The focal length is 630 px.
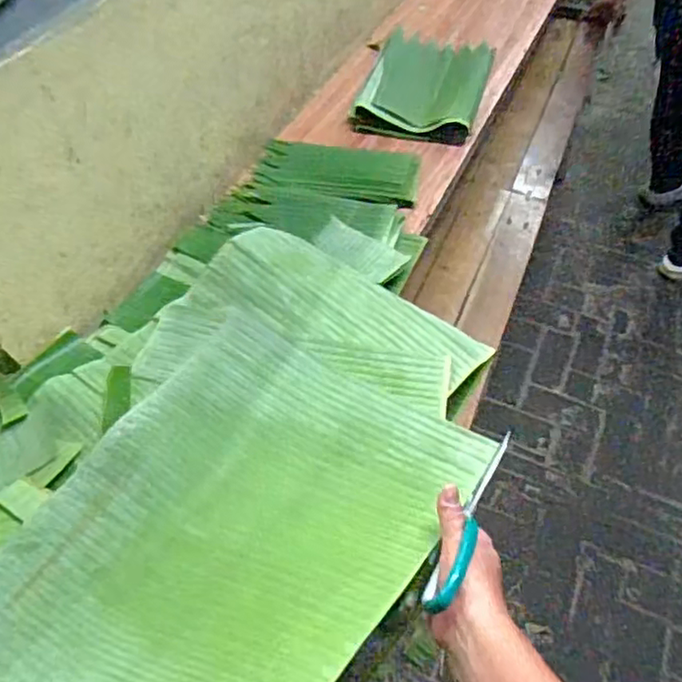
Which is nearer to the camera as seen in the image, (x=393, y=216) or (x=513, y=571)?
(x=393, y=216)

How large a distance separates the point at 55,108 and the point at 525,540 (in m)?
1.239

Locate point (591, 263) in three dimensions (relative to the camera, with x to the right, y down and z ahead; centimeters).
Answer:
(75.5, -23.3, 190.8)

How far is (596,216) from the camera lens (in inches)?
77.24

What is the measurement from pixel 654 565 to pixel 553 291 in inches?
28.66

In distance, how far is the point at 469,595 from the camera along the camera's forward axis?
482mm

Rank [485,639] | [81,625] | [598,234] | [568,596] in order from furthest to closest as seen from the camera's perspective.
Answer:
[598,234] → [568,596] → [81,625] → [485,639]

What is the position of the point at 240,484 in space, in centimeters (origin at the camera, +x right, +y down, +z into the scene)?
(-9.8, 14.0, 61.8)

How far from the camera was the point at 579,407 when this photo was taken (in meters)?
1.589

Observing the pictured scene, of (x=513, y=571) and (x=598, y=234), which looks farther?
(x=598, y=234)

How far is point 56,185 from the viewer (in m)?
0.664

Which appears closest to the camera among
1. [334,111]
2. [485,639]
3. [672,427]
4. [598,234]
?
[485,639]

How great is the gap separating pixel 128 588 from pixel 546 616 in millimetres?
1039

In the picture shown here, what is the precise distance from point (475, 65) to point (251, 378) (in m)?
0.774

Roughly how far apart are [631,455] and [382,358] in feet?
3.771

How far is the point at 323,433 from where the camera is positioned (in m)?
0.658

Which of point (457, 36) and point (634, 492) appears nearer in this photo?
point (457, 36)

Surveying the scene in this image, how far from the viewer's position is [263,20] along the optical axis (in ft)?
2.966

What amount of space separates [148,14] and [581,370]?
1.361 meters

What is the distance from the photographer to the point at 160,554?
0.571m

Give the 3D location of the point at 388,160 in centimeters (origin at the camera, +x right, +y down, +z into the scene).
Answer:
(7.3, -27.8, 97.7)

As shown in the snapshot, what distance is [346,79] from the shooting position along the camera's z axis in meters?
1.132

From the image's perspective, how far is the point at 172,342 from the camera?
759 mm
